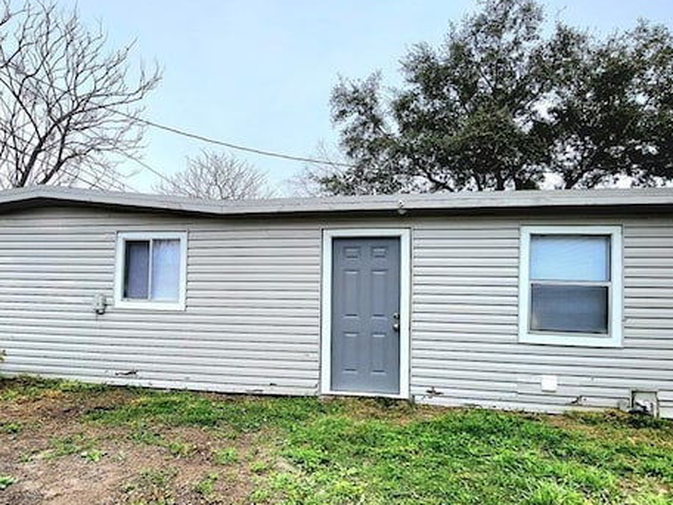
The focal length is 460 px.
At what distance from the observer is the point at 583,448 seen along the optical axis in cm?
358

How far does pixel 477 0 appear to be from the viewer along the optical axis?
14.6 meters

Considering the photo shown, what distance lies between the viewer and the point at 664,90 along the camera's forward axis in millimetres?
13101

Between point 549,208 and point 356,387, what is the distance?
2.94 meters

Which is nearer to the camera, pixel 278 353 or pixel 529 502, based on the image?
pixel 529 502

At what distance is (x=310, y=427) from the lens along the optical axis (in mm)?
4230

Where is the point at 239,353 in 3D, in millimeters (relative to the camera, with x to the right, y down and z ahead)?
(-1191, 1254, 5688)

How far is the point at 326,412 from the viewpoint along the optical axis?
4740 mm

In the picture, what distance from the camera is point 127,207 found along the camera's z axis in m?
5.82

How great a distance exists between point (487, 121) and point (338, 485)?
1255 cm

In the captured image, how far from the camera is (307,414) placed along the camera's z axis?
4.67 metres

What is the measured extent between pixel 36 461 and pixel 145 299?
2.66m

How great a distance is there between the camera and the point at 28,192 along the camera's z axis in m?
5.92

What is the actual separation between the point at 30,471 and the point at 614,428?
16.0 ft

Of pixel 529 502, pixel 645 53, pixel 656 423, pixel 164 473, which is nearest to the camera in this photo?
pixel 529 502

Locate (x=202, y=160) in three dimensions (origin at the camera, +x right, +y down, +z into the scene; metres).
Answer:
(-5.59, -3.87, 19.43)

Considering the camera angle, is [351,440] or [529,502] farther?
[351,440]

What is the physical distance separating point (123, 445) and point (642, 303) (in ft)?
16.8

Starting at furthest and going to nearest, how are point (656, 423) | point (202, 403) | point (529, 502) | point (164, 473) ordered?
1. point (202, 403)
2. point (656, 423)
3. point (164, 473)
4. point (529, 502)

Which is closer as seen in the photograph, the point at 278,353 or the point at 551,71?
the point at 278,353

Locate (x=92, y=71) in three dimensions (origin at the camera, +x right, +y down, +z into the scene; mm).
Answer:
(-7428, -5509, 14252)

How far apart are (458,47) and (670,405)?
13246 mm

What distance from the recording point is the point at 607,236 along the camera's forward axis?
4728mm
